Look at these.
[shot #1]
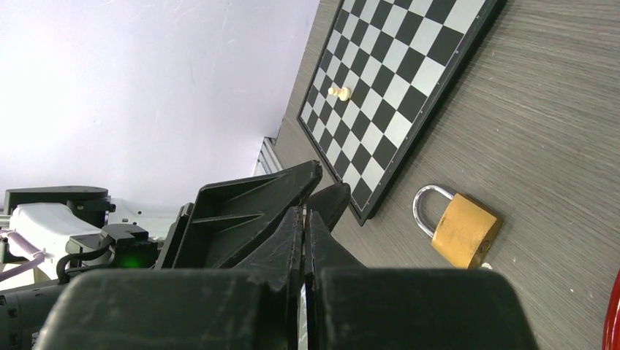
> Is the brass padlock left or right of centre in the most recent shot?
Right.
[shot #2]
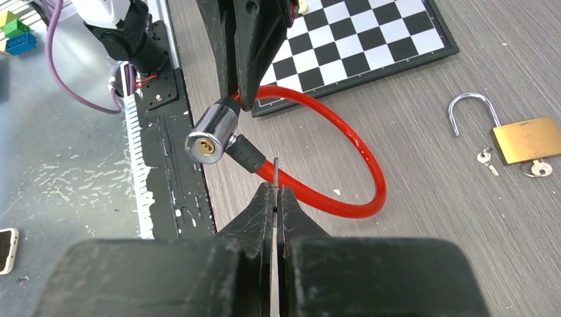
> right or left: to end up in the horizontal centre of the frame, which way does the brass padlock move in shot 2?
Left.
